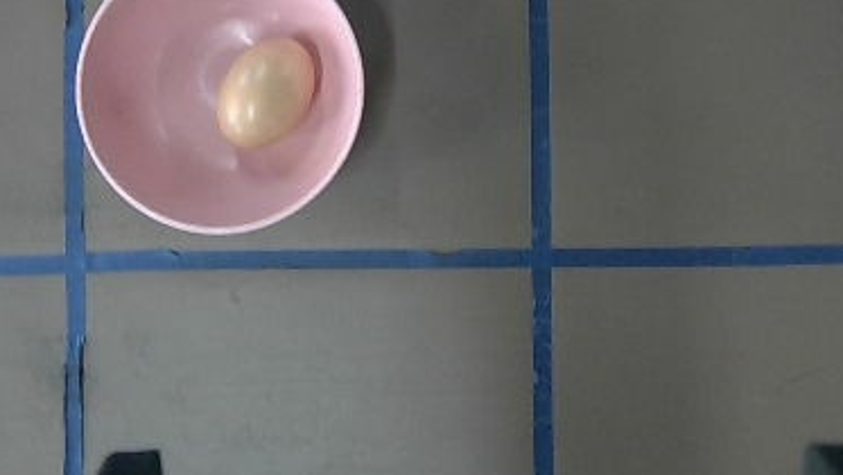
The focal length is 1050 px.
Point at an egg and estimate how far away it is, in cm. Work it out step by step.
Location: (265, 93)
Opposite edges: (266, 39), (266, 143)
Span in pixels = 143 − 39 = 104 px
True span ≈ 4.9 cm
Depth = focal length × true span ÷ span in pixels = 1050 × 4.9 ÷ 104 = 49.5 cm
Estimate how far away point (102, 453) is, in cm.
50.5
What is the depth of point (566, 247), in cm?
50.0
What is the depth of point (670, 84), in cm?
50.2
